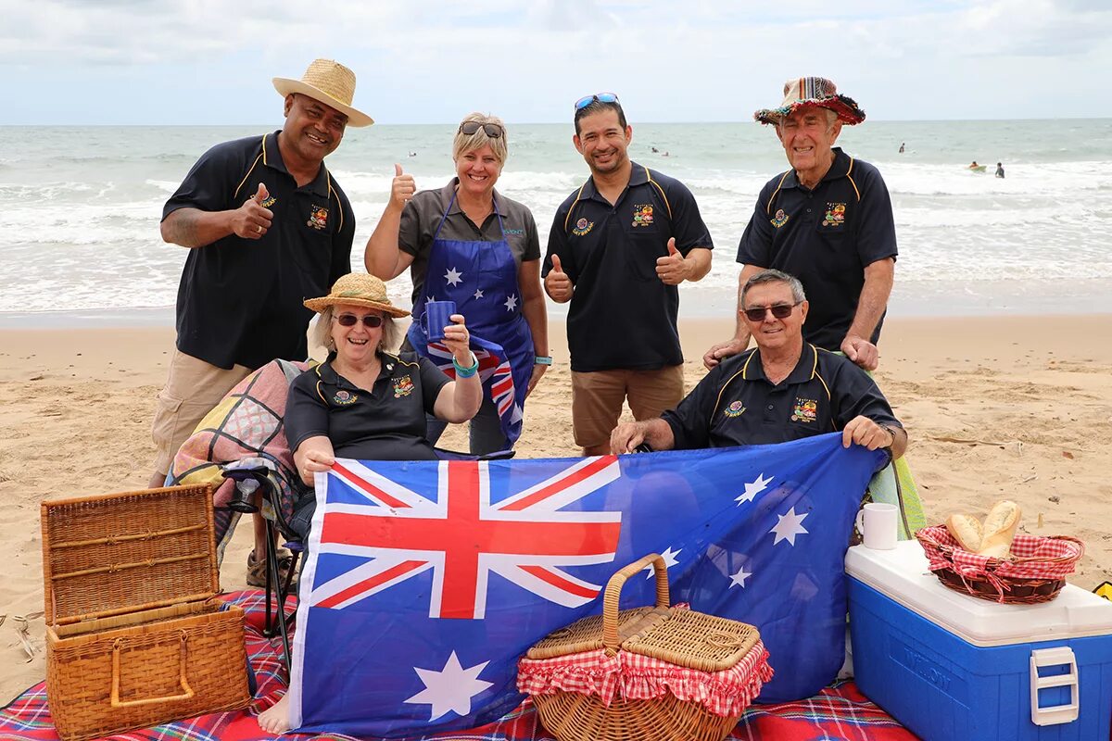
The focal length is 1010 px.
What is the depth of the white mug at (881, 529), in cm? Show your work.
Edge pixels: (878, 502), (878, 550)
Physical size ~ 16.5 cm
Apparent size = 550 - 502 = 48 px
Distance from the camera = focal length * physical size / apparent size = 1010 * 16.5 / 48 = 347.2 cm
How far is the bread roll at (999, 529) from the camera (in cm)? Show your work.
Edge pixels: (1008, 500), (990, 556)
Physical size ~ 18.6 cm
Apparent size = sqrt((1008 - 990)**2 + (556 - 500)**2) = 59 px
Distance from the camera = focal length * physical size / apparent size = 1010 * 18.6 / 59 = 318.4 cm
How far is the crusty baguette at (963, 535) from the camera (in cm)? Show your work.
Edge pixels: (968, 515), (968, 551)
Physical size ~ 11.6 cm
Apparent size = 551 - 515 = 36 px
Distance from the camera = focal length * physical size / apparent size = 1010 * 11.6 / 36 = 325.4 cm
